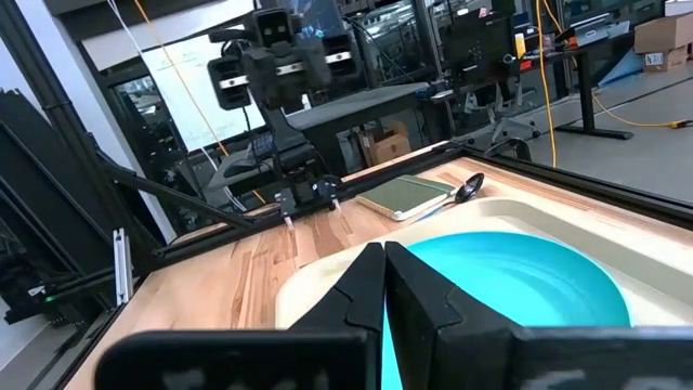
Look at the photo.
1. Could you check if the olive-green rectangle near (406,195) is closer to the camera than 50 cm? Yes or no?
No
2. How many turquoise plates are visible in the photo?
There is one turquoise plate.
3. Is the spoon near (469,186) set back farther from the camera than the spot at (417,180)? Yes or no?
No
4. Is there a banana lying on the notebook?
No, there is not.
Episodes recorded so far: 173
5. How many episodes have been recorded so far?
A total of 173 episodes have been recorded so far.
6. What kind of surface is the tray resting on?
The tray is resting on a wooden tabletop.
